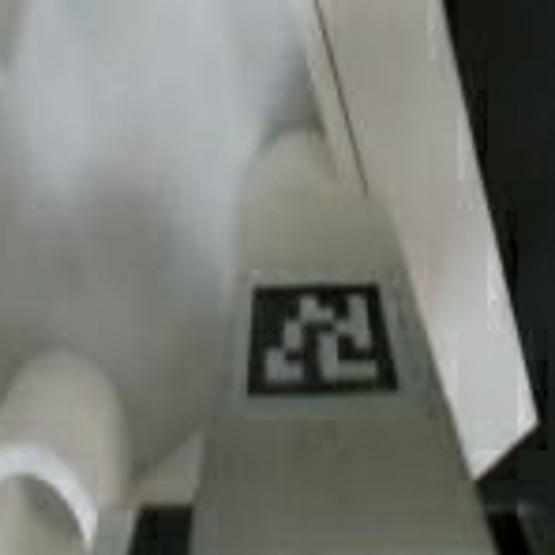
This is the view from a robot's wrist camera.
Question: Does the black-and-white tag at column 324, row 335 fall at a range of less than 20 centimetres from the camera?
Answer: Yes.

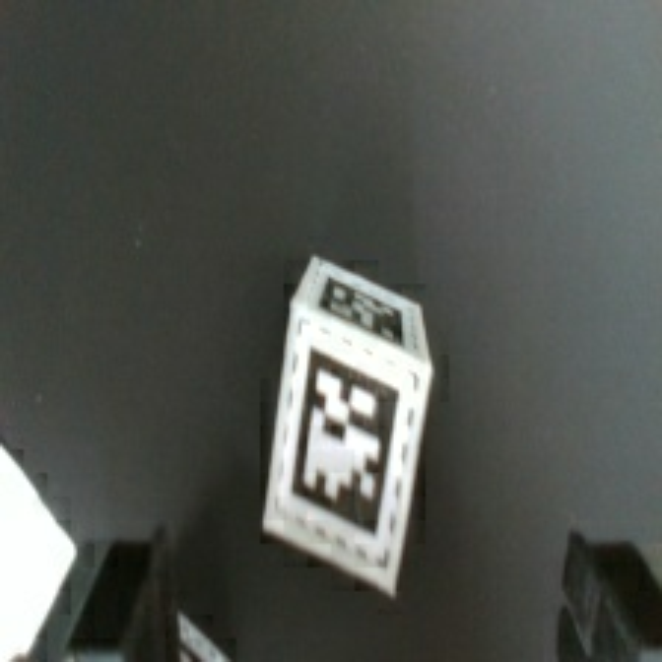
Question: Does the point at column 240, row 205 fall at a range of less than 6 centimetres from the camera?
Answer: No.

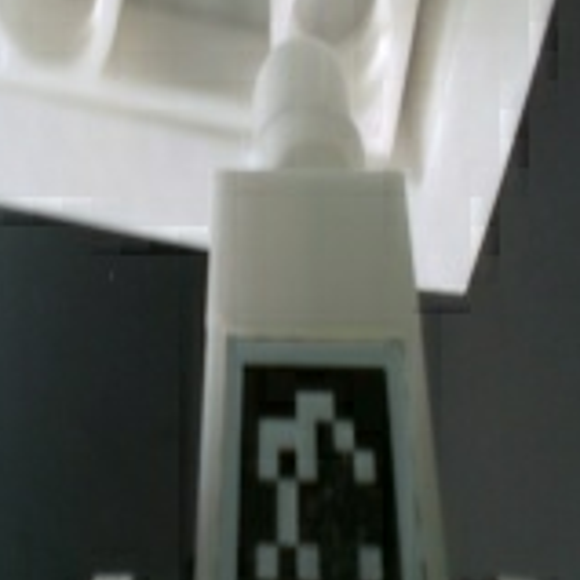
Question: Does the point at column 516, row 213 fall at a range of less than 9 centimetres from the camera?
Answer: No.

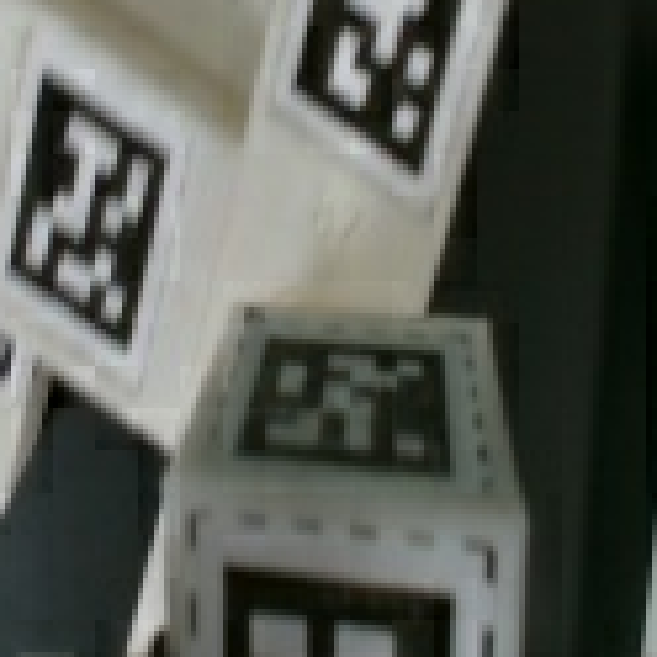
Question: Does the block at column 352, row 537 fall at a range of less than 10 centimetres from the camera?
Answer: Yes.

